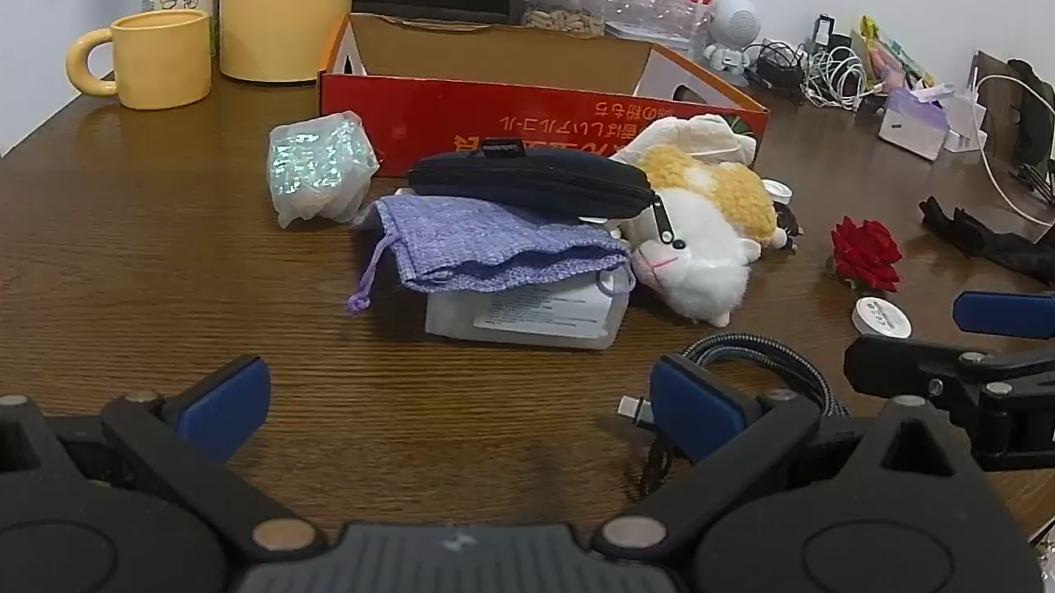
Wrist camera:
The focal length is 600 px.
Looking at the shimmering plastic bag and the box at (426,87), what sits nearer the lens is the shimmering plastic bag.
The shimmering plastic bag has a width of 59mm.
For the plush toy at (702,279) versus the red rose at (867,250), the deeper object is the red rose.
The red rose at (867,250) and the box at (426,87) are 304mm apart.
